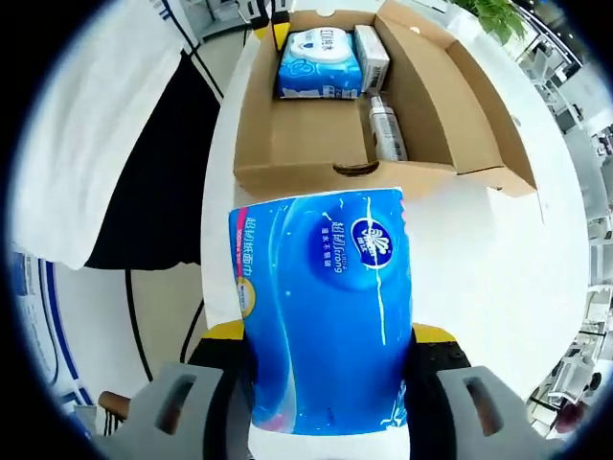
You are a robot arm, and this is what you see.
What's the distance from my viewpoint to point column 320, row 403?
7.0 cm.
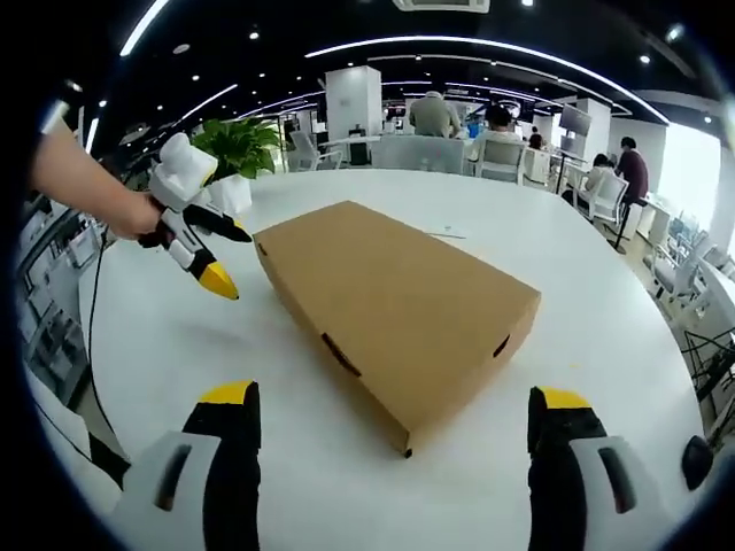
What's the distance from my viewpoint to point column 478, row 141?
183.0 cm.
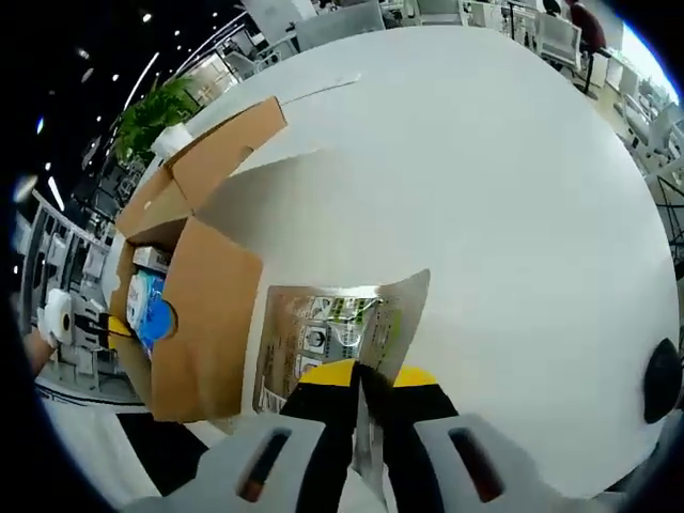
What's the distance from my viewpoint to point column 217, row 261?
14.7 cm.
